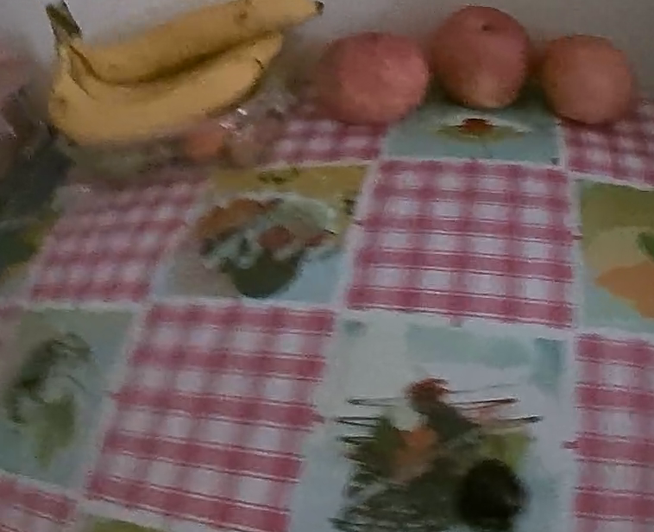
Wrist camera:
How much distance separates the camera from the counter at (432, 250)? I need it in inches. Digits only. 11.6
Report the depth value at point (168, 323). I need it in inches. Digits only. 12.0
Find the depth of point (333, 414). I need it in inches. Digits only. 9.6
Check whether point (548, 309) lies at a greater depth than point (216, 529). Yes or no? yes
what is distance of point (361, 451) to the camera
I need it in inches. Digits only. 9.1
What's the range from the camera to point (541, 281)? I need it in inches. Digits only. 10.5
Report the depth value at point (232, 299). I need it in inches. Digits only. 11.9
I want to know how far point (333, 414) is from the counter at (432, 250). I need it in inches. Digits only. 4.3
